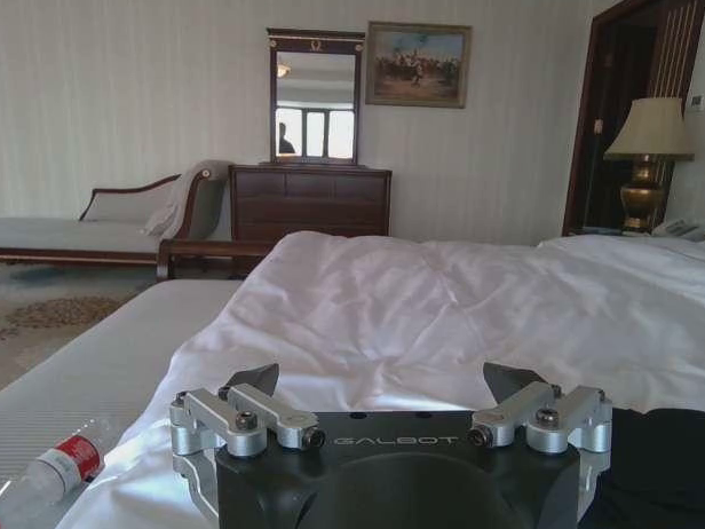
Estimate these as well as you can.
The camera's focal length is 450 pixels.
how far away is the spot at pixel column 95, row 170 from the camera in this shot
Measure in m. 3.62 m
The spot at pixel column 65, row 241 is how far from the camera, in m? 2.99 m
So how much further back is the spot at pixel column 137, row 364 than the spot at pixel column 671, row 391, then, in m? 0.37 m
